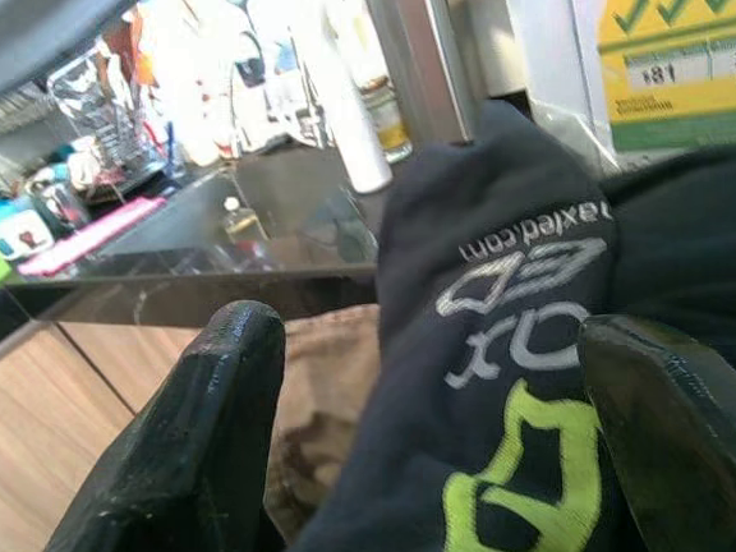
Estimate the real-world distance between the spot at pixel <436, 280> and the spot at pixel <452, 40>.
Around 49.6 cm.
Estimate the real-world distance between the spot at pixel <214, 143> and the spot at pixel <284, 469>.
Around 105.2 cm.
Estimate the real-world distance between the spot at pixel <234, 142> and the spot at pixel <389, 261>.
Around 97.9 cm.
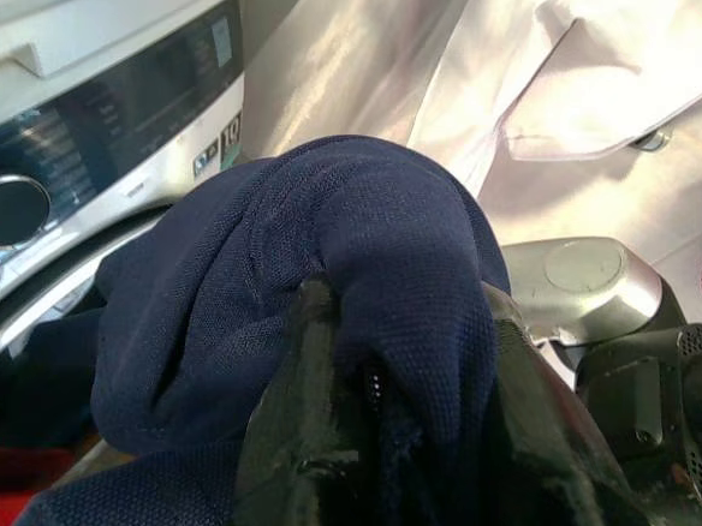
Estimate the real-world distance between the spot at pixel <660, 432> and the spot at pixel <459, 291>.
Around 21.7 cm.
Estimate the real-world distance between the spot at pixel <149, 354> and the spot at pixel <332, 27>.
Around 46.5 cm.
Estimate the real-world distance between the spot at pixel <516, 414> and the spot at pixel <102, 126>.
Around 37.5 cm.
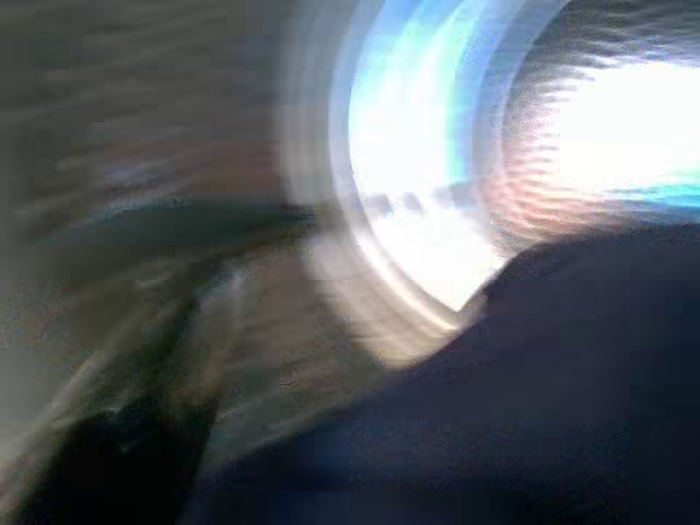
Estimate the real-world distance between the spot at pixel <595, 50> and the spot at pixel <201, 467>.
Around 45.0 cm.
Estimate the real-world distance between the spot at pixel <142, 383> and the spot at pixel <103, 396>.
Around 0.5 cm.
